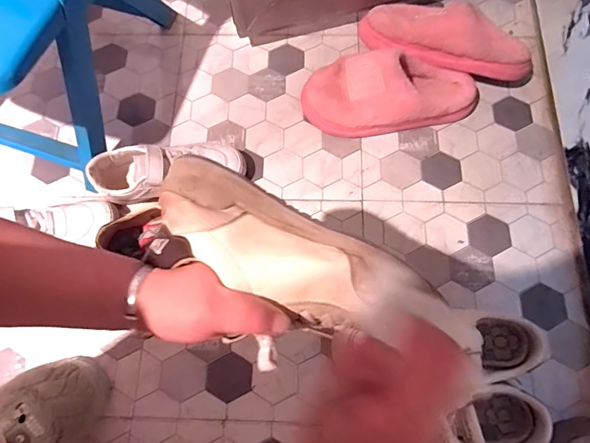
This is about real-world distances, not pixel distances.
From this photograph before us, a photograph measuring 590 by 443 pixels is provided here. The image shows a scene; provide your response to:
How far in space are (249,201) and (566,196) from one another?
52.6 cm

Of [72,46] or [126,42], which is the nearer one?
[72,46]

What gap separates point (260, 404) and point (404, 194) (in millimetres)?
355

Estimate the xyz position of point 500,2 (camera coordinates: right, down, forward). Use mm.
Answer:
(359, -384, 698)

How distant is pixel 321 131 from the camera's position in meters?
0.625

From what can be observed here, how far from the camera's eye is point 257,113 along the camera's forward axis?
2.108 ft

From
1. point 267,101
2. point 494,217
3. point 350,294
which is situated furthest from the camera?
point 267,101

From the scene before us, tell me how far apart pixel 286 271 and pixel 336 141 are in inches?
16.02

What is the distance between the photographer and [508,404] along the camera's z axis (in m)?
0.470

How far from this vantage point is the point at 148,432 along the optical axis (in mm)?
504

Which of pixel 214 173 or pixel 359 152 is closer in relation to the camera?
pixel 214 173

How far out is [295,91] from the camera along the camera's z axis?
2.143 ft

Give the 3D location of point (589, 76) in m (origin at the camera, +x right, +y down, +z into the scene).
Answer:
(0.470, -0.232, 0.637)

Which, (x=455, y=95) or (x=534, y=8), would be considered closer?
(x=455, y=95)

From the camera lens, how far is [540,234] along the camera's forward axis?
570 mm

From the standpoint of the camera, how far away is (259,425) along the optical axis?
1.640 ft

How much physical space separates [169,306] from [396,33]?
1.735 feet

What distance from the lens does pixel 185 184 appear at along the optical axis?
27.4 centimetres

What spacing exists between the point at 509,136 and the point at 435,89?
136 millimetres

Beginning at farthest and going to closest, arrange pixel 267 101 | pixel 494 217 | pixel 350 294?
pixel 267 101 > pixel 494 217 > pixel 350 294

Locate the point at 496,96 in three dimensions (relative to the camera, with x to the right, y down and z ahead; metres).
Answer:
(0.326, -0.201, 0.644)

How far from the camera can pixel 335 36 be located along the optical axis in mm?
685

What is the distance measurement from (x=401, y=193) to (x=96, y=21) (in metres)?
0.600
